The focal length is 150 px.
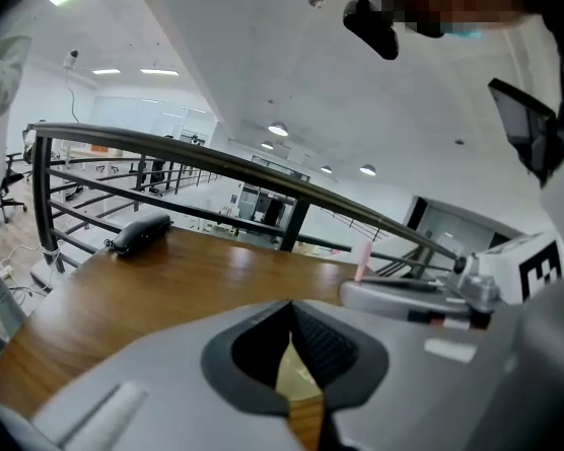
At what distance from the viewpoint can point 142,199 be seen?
46.6 cm

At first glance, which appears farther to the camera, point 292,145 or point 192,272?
point 292,145

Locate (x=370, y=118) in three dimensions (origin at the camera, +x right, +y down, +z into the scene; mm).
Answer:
(2163, -2631, 2951)

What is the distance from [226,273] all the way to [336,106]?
14.295ft

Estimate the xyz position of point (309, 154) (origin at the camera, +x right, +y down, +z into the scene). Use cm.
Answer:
(114.2, -292.4, 588.0)

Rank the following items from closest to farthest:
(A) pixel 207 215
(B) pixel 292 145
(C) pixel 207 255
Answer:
(C) pixel 207 255 < (A) pixel 207 215 < (B) pixel 292 145

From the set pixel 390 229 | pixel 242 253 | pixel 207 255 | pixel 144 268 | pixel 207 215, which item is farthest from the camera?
pixel 390 229

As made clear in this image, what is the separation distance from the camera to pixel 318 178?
272.04 inches

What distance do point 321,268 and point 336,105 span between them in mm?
4159

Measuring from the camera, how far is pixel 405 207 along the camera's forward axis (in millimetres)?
3801

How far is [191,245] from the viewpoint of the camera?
402mm

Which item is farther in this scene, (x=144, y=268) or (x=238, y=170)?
(x=238, y=170)

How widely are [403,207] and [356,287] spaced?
17.122 feet

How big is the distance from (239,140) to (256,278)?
6652mm

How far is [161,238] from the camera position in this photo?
0.37 metres

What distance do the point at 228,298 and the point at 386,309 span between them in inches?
11.44

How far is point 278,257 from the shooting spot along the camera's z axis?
0.53 m

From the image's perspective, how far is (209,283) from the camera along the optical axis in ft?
1.01

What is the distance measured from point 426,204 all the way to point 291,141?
17.347 ft

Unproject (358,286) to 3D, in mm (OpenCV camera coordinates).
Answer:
(62, 49, 111)

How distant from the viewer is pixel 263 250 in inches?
21.14

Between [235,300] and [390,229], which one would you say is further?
[390,229]

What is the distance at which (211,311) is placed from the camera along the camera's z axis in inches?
9.74
